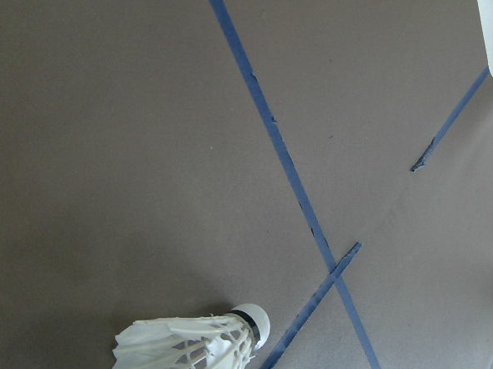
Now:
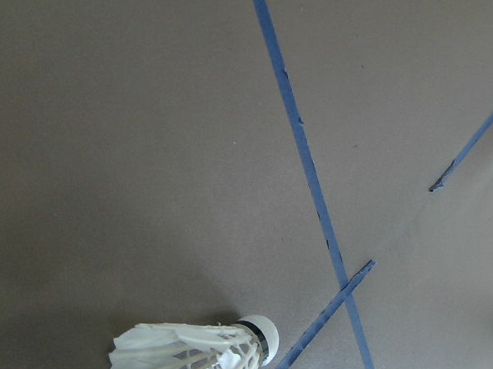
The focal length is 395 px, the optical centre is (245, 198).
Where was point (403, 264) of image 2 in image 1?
[390, 243]
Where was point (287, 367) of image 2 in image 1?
[283, 349]
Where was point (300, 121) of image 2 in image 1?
[274, 120]
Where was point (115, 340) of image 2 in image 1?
[116, 337]
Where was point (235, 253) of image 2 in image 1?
[222, 249]
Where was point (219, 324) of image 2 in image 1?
[212, 315]
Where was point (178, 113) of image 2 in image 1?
[154, 126]
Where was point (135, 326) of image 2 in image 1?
[133, 323]
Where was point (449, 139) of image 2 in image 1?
[426, 118]
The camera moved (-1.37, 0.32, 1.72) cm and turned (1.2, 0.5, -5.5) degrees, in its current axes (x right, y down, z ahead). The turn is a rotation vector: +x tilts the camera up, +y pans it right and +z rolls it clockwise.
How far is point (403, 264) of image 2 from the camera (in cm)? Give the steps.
In image 1: (390, 243)
Lens distortion: small
With the camera's turn undone = (390, 243) rotated by (-1.2, -0.5, 5.5) degrees = (381, 265)
Parallax in x = 381 - 403 = -22 px
Pixels from centre = 381 - 245 = 136 px
Depth = (focal length * move right - pixels from centre * move ahead) / parallax = (395 * (-1.37) - 136 * 1.72) / (-22) = (-541.15 - 233.92) / (-22) = -775.07 / (-22) = 35.2 cm
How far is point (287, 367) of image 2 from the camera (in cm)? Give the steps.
In image 1: (283, 349)
Lens distortion: small
With the camera's turn undone = (283, 349) rotated by (-1.2, -0.5, 5.5) degrees = (265, 361)
Parallax in x = 265 - 287 = -22 px
Pixels from centre = 265 - 245 = 20 px
Depth = (focal length * move right - pixels from centre * move ahead) / parallax = (395 * (-1.37) - 20 * 1.72) / (-22) = (-541.15 - 34.4) / (-22) = -575.55 / (-22) = 26.2 cm
